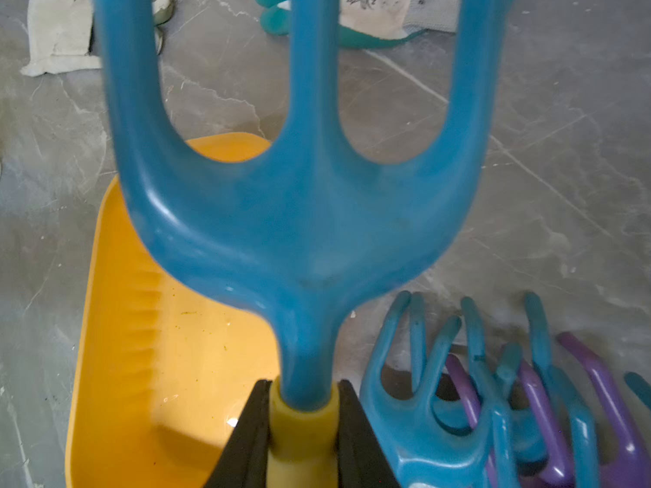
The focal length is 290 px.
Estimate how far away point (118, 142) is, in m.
0.06
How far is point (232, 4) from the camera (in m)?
0.32
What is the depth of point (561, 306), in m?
0.18
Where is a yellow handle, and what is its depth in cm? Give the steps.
Location: (304, 461)
Opposite edges: (270, 432), (336, 433)
Size in pixels = sqrt((336 - 270)^2 + (433 - 432)^2) = 66 px
Real size ≈ 1.7 cm
Depth = focal length * real size / size in pixels = 290 * 1.7 / 66 = 7.5 cm
